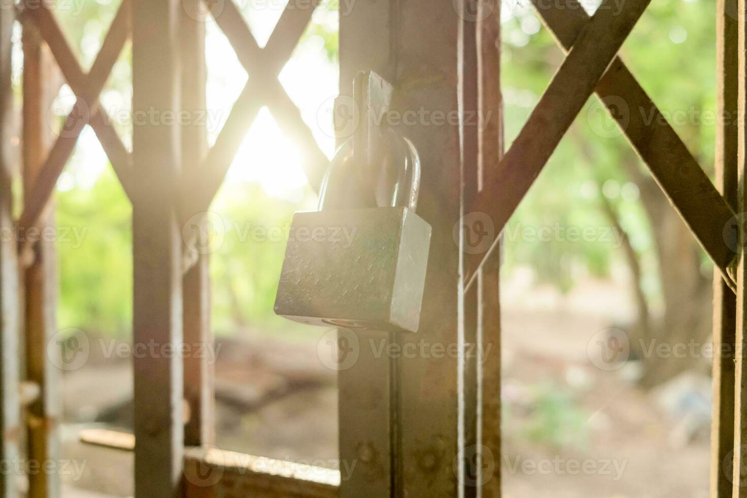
Of the padlock at x=359, y=249 and pixel x=471, y=61, which is a longer way from the camera? Answer in JSON.
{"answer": "pixel x=471, y=61"}

What's the z-distance of the padlock shackle at x=373, y=194 from the camera (centimeters)? Answer in JSON.
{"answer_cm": 23.7}

Depth of pixel x=441, y=412 from the viewer (centimeters)? Answer in JSON.
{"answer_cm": 25.7}

Pixel x=433, y=26 — depth (centimeters)? Answer in JSON.
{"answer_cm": 25.8}

